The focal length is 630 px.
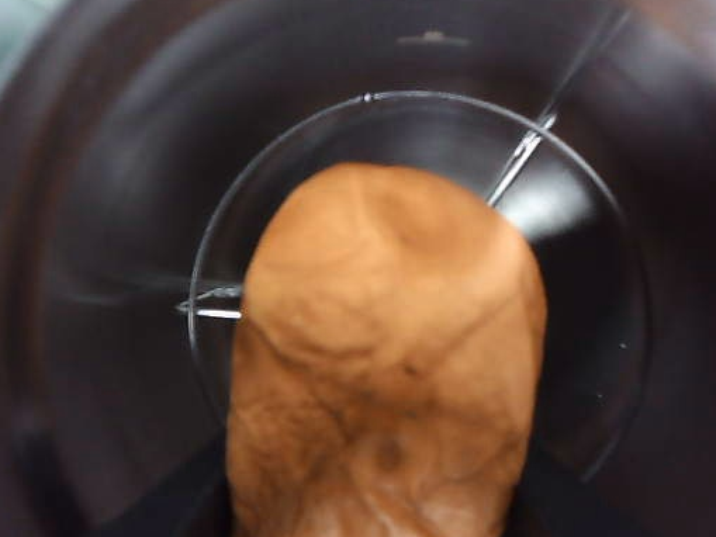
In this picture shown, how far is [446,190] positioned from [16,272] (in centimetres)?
8.0

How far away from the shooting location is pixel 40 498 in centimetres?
11.3

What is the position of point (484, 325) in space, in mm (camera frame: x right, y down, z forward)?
(19, 9, 97)

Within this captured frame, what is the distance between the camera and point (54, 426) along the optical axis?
0.402 ft

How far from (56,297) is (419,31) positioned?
9.9 cm

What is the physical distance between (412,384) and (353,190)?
0.033 meters

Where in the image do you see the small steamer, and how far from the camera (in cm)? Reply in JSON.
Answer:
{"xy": [426, 38], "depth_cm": 15.1}

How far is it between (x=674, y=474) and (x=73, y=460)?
0.417 feet

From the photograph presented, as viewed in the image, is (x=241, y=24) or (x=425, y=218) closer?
(x=425, y=218)

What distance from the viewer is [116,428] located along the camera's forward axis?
0.444ft

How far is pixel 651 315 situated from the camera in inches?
6.62

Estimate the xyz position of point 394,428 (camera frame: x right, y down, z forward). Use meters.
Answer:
(0.006, 0.024, 0.095)

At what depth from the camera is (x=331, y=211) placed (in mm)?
103

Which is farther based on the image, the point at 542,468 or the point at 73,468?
the point at 73,468

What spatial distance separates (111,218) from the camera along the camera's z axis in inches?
5.60

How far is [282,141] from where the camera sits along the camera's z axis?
169mm

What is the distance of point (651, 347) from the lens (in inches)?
6.59

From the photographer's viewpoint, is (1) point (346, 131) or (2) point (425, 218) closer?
(2) point (425, 218)
